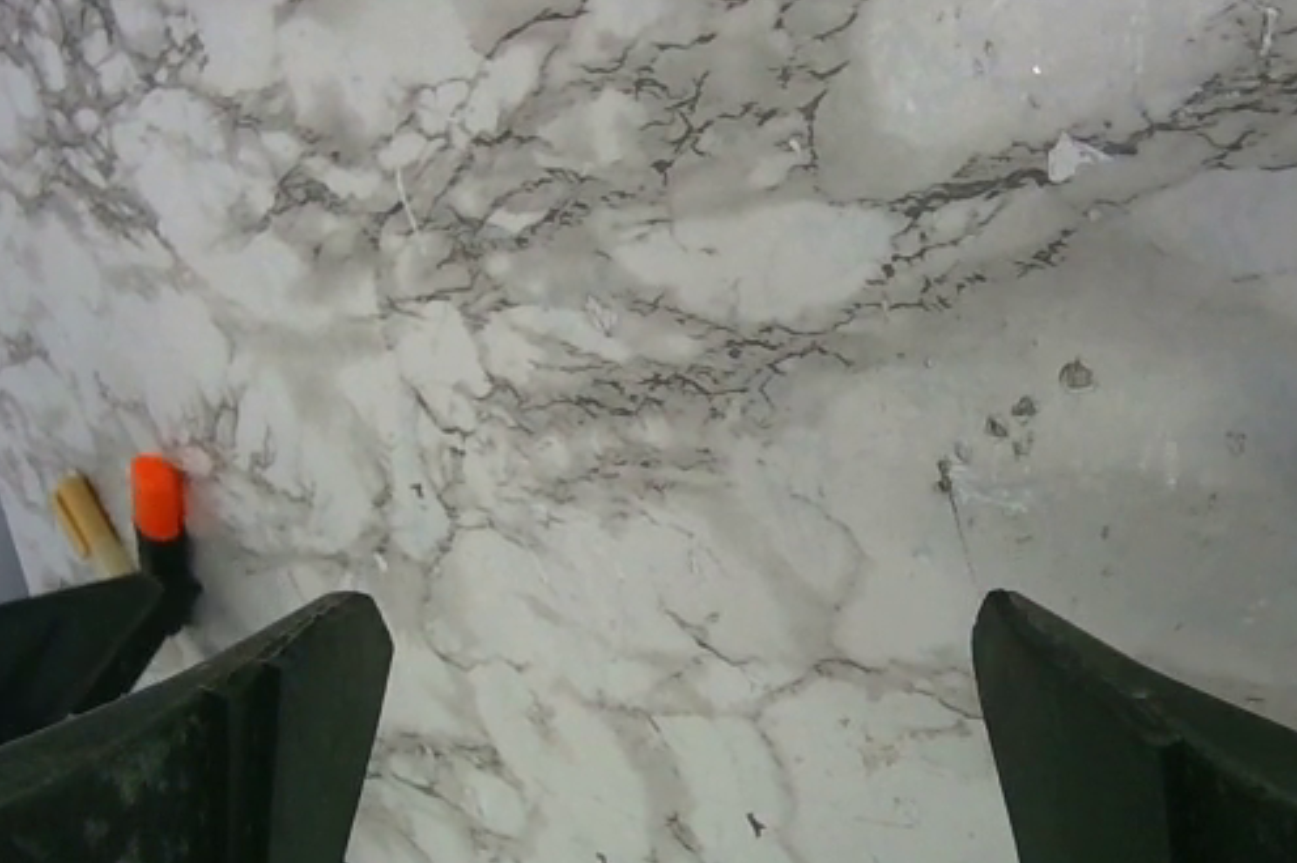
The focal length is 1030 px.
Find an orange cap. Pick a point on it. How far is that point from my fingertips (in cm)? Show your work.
Where the fingertips would meet: at (673, 615), depth ~ 14.9 cm
Orange cap: at (158, 485), depth ~ 46.8 cm
Forward = object depth - fingertip depth = 46.8 - 14.9 = 31.9 cm
Right of the fingertips ~ -25.0 cm
Down from the fingertips ~ -1.8 cm
Distance = sqrt(forward**2 + right**2 + down**2) = sqrt(31.9**2 + (-25.0)**2 + (-1.8)**2) = 40.6 cm
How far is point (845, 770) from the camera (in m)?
0.250
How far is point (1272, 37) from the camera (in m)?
0.149
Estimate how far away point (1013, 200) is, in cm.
18.1
